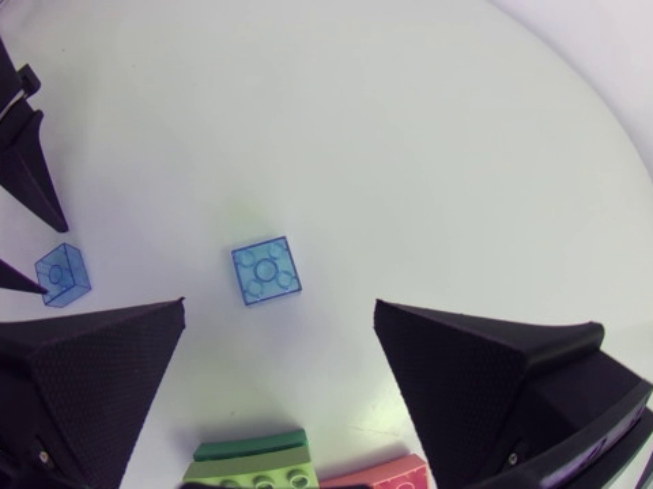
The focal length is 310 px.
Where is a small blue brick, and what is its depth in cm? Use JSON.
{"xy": [270, 280], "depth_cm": 16.1}
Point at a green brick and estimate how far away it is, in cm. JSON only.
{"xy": [236, 448], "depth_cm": 13.6}
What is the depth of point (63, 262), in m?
0.16
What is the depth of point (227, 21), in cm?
25.5
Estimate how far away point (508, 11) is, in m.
0.30
